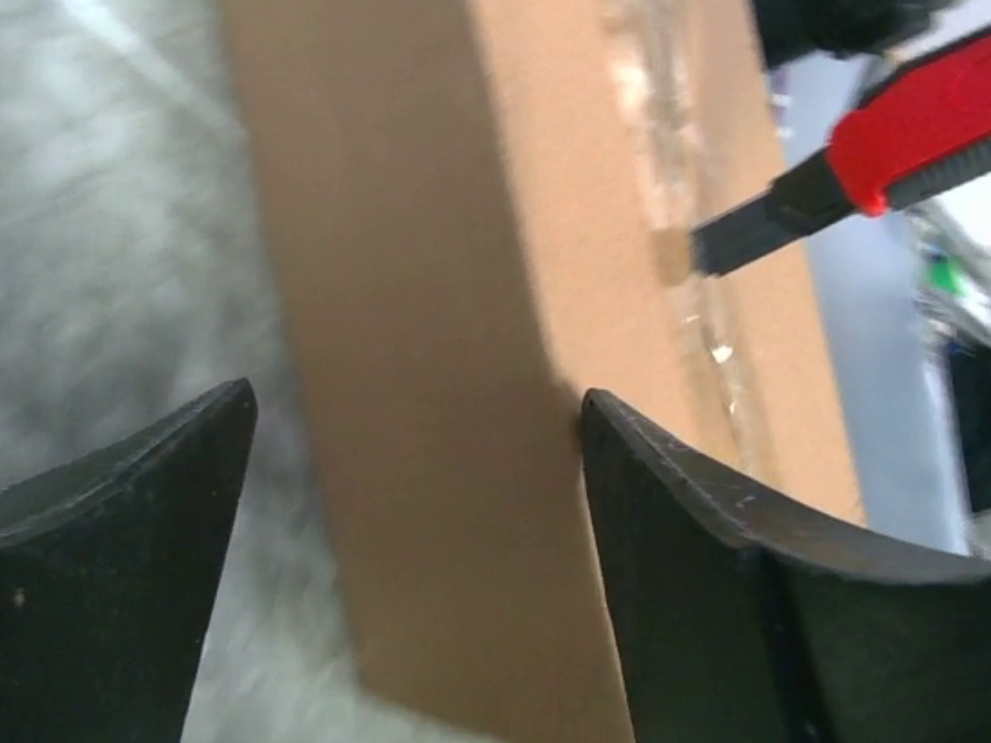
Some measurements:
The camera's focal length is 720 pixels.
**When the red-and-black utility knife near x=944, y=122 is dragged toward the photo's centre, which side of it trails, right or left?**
right

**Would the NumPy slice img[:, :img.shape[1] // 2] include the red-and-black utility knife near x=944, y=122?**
no

